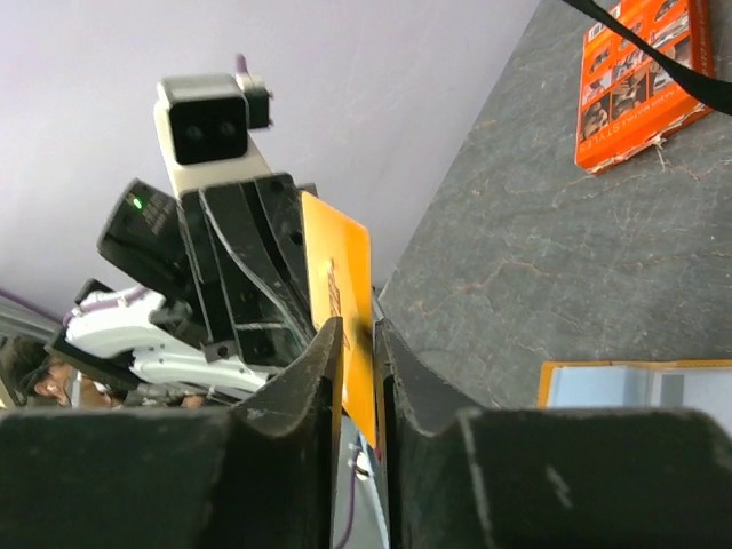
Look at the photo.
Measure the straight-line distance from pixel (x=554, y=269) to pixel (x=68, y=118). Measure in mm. The distance separating pixel (x=554, y=269) and pixel (x=68, y=118) is roughly 698 millimeters.
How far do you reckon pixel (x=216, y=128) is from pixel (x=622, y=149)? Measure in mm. Pixel (x=622, y=149) lies at a distance from pixel (x=216, y=128) of about 307 millimeters.
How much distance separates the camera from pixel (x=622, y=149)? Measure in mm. Pixel (x=622, y=149) has a depth from the camera of 353 millimeters.
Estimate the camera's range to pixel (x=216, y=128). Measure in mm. The z-distance from the camera to pixel (x=216, y=128) is 243 millimeters.
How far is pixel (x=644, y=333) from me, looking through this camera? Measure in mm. Seen from the camera, pixel (x=644, y=333) lies at a depth of 289 millimeters.
